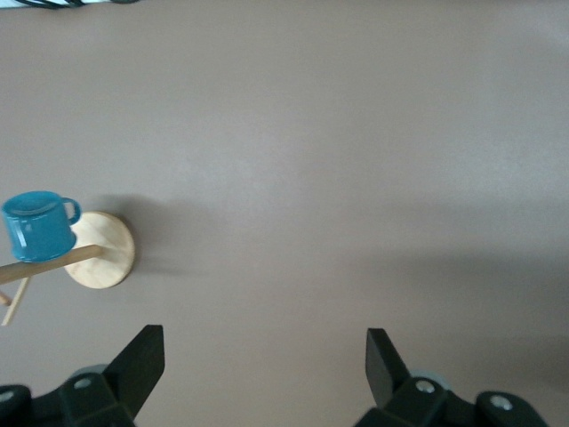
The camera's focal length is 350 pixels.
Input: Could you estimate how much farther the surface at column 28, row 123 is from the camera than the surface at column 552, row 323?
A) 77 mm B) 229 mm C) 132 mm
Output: A
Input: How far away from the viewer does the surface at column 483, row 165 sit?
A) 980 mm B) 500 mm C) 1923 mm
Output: B
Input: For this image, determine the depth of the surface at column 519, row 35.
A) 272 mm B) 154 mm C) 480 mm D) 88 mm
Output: C
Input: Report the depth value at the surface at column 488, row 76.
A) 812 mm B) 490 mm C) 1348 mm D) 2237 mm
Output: B
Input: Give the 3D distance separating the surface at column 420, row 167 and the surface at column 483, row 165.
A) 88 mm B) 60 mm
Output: A
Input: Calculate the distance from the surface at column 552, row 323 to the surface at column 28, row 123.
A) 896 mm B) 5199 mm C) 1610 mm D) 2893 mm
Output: A
